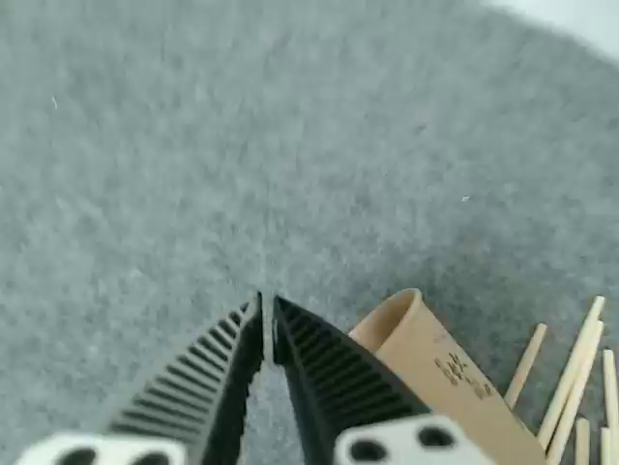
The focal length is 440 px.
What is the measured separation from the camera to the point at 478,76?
0.853 feet

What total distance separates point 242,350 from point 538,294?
186mm

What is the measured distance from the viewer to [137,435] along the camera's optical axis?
0.078 meters

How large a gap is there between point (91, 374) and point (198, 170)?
119mm

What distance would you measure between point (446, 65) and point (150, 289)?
213mm

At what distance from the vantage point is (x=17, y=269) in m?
0.234

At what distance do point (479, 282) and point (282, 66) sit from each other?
167 millimetres

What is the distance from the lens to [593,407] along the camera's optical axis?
0.715 ft

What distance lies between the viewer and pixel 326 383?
0.299 feet

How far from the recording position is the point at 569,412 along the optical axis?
8.41 inches

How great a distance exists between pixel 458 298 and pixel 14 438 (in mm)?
233

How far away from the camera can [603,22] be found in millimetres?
293

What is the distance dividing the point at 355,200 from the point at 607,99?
162 mm

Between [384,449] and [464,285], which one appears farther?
[464,285]

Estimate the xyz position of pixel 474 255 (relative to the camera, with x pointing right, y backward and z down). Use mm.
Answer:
(89, -235, 11)

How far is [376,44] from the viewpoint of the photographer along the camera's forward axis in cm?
26.5

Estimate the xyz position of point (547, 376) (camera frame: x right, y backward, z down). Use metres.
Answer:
(0.121, -0.221, 0.071)

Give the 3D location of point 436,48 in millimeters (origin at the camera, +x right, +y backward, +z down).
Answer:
(78, -265, -112)

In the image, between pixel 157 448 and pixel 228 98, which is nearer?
pixel 157 448

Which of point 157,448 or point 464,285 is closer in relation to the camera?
point 157,448

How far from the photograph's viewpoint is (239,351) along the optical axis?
0.333 feet
